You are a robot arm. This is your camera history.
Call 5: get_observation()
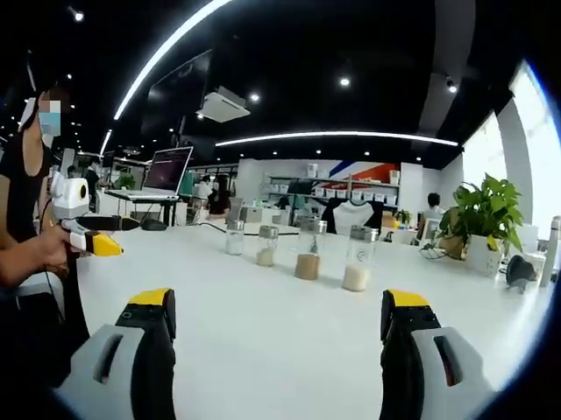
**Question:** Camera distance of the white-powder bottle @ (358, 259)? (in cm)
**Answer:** about 30.2 cm

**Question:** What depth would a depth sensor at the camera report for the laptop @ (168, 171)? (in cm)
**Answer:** about 76.9 cm

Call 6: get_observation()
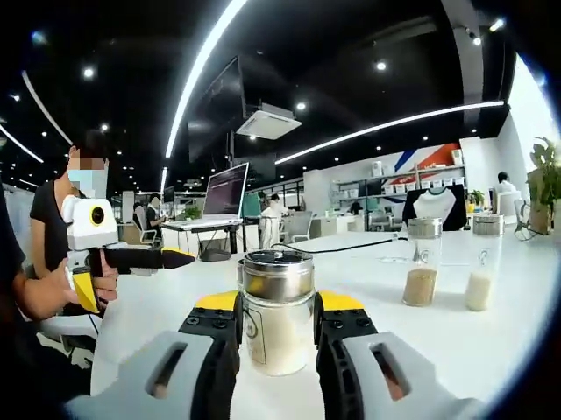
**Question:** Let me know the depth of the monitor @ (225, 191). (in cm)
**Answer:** about 81.9 cm

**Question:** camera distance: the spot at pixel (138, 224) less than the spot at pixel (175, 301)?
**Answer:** no

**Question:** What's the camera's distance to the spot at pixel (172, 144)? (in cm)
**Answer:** about 354.9 cm

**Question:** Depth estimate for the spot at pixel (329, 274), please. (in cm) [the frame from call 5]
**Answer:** about 39.0 cm

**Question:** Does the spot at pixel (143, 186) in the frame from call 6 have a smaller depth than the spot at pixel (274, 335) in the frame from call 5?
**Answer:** no

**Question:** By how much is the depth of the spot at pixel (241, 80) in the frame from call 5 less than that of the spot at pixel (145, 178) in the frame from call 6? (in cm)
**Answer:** 295.7 cm

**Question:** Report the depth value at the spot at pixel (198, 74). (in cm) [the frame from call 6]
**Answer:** about 158.9 cm

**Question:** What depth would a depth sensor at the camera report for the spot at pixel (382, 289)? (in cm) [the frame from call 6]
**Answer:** about 25.8 cm

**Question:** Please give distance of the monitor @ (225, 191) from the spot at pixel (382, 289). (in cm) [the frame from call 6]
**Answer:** about 73.2 cm

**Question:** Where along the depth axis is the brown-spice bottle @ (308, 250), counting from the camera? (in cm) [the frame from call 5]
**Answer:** about 35.0 cm

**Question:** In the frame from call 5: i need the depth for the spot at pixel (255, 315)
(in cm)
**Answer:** about 20.9 cm

